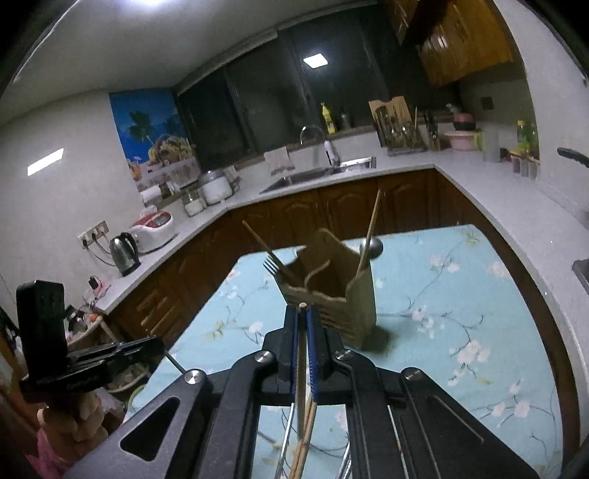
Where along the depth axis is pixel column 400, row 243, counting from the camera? About 0.573 metres.
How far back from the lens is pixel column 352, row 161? Approximately 1.627 metres.
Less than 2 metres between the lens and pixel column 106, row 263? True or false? true
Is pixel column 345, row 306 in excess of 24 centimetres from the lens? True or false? true
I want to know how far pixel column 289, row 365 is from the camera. Its depth is about 0.074 metres.
